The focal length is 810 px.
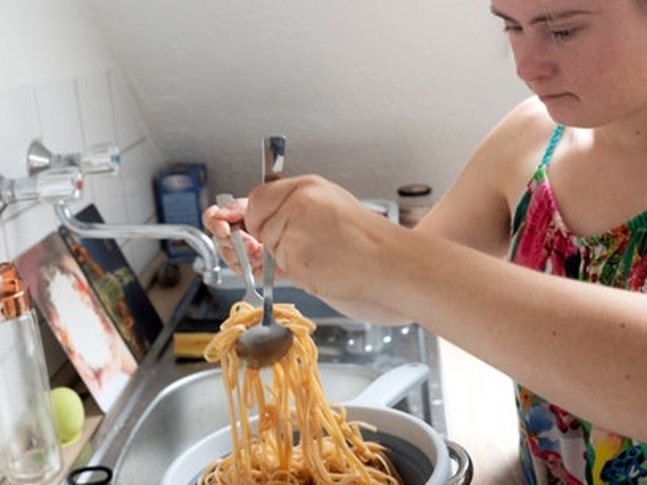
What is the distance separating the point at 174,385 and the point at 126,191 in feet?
1.89

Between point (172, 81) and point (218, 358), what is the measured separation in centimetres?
91

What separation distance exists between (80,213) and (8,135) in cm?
26

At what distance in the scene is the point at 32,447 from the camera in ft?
3.58

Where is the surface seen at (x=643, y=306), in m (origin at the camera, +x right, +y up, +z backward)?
(0.24, -0.05, -0.64)

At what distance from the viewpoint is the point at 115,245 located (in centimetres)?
149

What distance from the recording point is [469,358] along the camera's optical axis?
4.64 ft

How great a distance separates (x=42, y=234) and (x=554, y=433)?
81 cm

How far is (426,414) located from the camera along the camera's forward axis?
1.20 metres

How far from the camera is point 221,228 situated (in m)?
0.96

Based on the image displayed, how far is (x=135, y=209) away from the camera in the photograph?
5.66 ft

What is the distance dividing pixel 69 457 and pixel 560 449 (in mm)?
644

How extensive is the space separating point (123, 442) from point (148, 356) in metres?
0.27

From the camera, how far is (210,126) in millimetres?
1839

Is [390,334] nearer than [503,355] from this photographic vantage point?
No

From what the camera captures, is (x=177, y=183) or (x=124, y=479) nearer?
(x=124, y=479)

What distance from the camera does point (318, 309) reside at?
1.51 meters

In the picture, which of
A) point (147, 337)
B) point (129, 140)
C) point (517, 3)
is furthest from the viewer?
point (129, 140)

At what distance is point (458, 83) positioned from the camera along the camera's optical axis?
1722 millimetres

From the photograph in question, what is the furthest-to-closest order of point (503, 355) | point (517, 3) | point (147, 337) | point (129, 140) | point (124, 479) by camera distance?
point (129, 140)
point (147, 337)
point (124, 479)
point (517, 3)
point (503, 355)

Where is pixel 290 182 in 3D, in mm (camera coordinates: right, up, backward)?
(-33, 58, -787)

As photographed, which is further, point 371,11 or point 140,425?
point 371,11

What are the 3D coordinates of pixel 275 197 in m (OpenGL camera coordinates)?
(-0.05, 0.04, -0.79)
